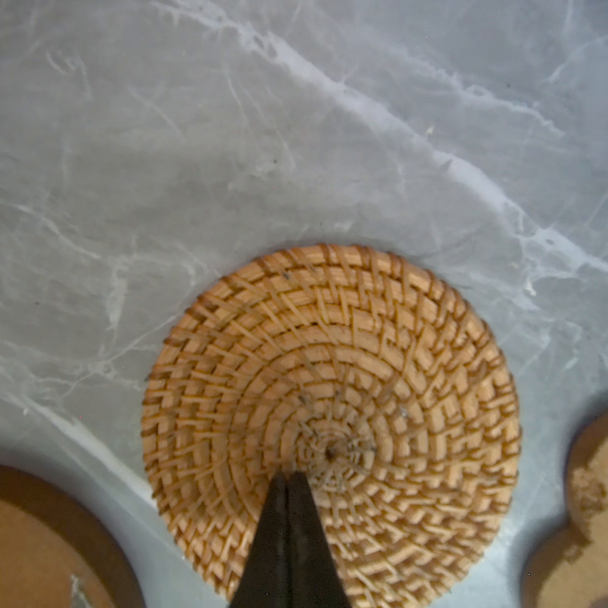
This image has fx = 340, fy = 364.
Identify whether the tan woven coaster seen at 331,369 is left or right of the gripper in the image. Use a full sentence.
Relative to the end effector, the tan woven coaster seen at 331,369 falls on the right.
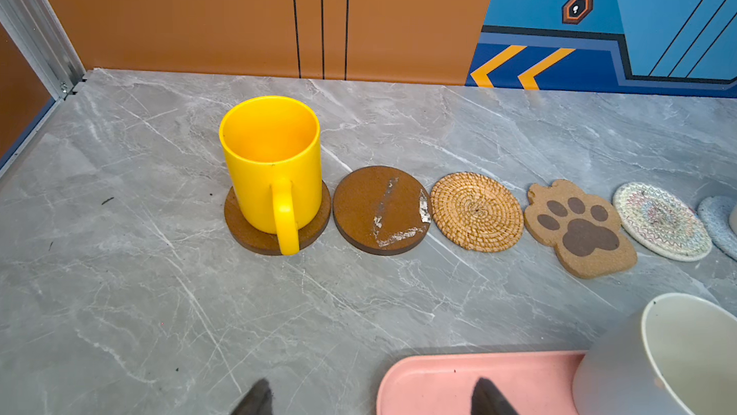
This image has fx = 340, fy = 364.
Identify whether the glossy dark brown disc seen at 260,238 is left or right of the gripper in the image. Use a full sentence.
Relative to the end effector, the glossy dark brown disc seen at 260,238 falls on the left.
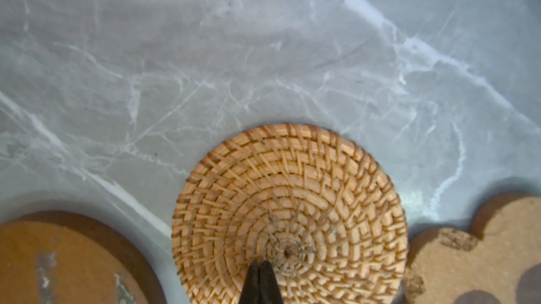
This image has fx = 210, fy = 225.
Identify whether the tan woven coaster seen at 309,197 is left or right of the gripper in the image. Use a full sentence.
Relative to the end effector, the tan woven coaster seen at 309,197 falls on the right.
